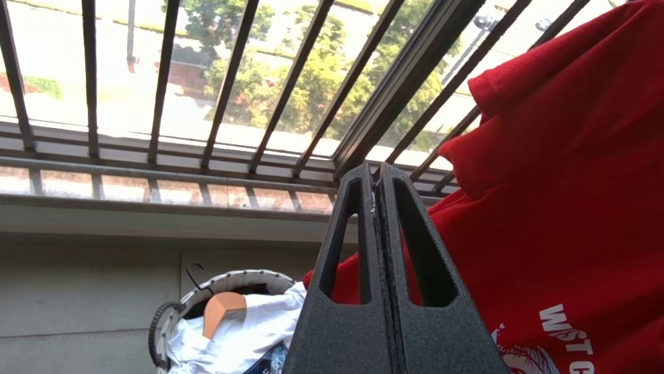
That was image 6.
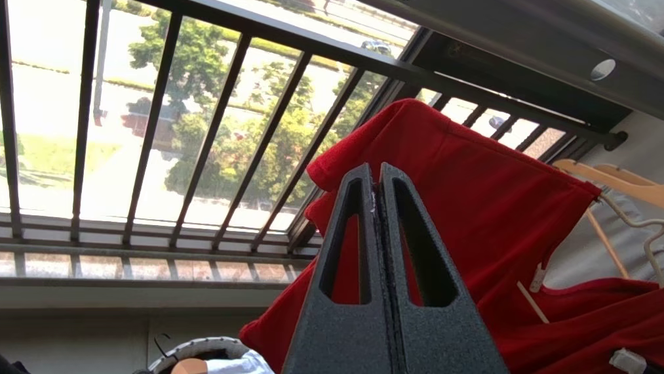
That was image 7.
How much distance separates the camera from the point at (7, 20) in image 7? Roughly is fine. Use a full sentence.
The distance from the camera to the point at (7, 20) in image 7 is 775 millimeters.
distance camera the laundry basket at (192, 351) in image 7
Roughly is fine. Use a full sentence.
Seen from the camera, the laundry basket at (192, 351) in image 7 lies at a depth of 1122 millimeters.
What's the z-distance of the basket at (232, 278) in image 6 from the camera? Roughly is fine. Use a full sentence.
From the look of it, the basket at (232, 278) in image 6 is 997 millimeters from the camera.
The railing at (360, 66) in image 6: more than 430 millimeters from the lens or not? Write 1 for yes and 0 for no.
1
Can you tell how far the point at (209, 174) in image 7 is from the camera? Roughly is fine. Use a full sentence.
The distance between the camera and the point at (209, 174) in image 7 comes out to 1174 millimeters.
